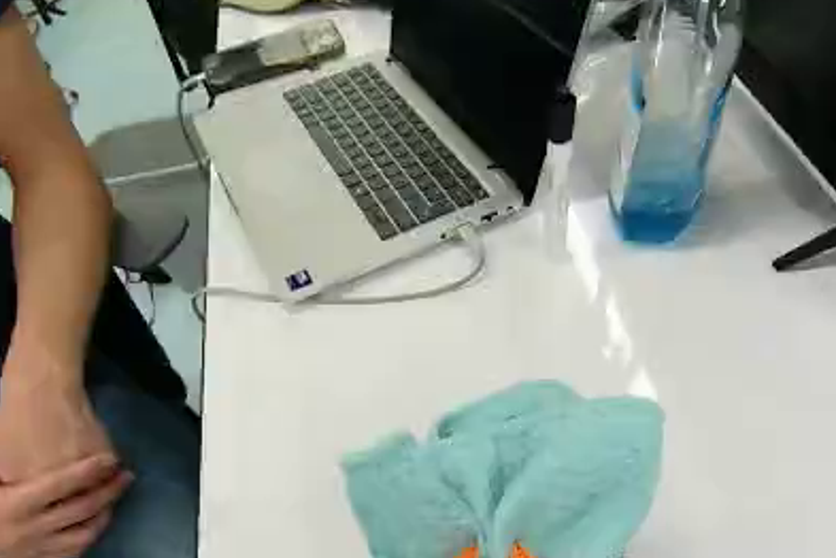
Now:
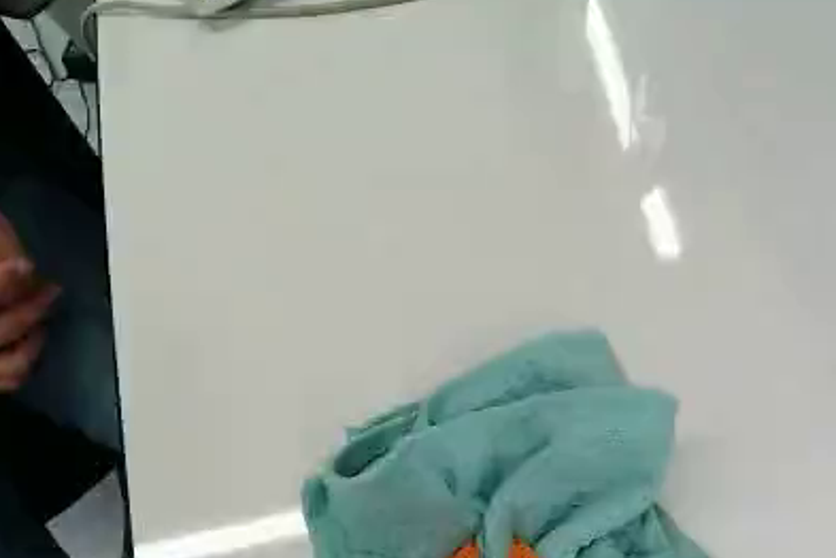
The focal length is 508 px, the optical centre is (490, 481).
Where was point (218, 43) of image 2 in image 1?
[298, 321]
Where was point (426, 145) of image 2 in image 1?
[447, 396]
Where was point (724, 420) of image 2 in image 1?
out of view
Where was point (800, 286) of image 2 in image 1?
[731, 501]
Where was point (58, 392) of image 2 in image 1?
out of view
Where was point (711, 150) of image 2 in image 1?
[656, 400]
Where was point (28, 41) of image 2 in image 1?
hidden
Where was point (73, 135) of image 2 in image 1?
[151, 342]
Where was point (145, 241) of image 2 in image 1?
[231, 462]
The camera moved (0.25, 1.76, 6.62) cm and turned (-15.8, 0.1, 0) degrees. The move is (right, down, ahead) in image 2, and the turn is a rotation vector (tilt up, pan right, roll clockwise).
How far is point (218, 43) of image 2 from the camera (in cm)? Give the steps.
Same point in image 1: (298, 321)
Lens distortion: too large to triangulate
Depth by eye ≈ 28.1 cm
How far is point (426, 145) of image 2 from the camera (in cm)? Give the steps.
Same point in image 1: (447, 396)
Lens distortion: small
With the camera's turn undone = (447, 396) rotated by (15.8, -0.1, 0) degrees = (442, 241)
Disparity in y = 241 - 145 = 96 px
Pixels from centre = 241 - 481 = -240 px
Depth = (focal length × move down - pixels from centre × move ahead) / disparity = (508 × 1.76 - (-240) × 6.62) / 96 = (894.08 - (-1588.8)) / 96 = 2482.88 / 96 = 25.9 cm
